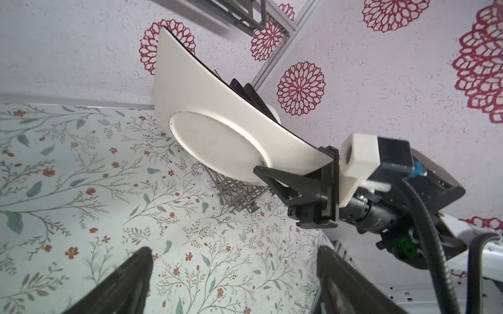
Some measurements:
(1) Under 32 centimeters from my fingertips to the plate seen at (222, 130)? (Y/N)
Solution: Y
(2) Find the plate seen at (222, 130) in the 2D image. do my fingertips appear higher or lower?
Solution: lower
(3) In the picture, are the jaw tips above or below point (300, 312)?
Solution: above
